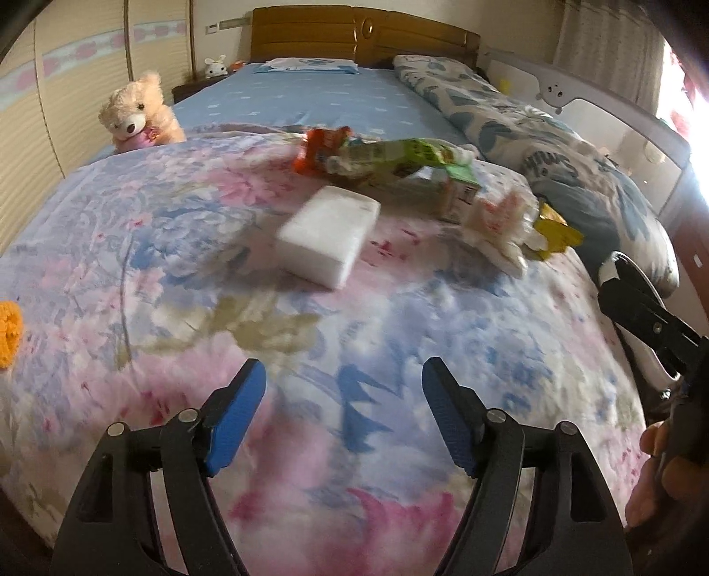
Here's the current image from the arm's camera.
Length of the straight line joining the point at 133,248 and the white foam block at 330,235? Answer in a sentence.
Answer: The real-world distance between the point at 133,248 and the white foam block at 330,235 is approximately 17.9 cm.
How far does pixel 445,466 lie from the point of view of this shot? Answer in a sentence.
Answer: The scene depth at pixel 445,466 is 11.0 cm.
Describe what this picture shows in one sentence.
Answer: A gripper with two black jaws is held over a floral-patterned cloth with a white block and a pile of colourful packages on it, with a teddy bear and a bed with a wooden headboard behind.
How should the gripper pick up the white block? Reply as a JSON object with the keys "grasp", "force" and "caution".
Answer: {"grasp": "close the jaws on two opposite sides of the block", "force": "gentle", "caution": "it looks soft, so avoid squeezing it out of shape"}
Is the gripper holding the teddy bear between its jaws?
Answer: No, the jaws are empty.
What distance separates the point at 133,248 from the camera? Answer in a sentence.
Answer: Along the camera's viewing axis, the point at 133,248 is 18.9 cm out.
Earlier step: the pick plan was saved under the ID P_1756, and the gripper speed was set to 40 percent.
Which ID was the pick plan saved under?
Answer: The pick plan was saved under the ID P_1756.
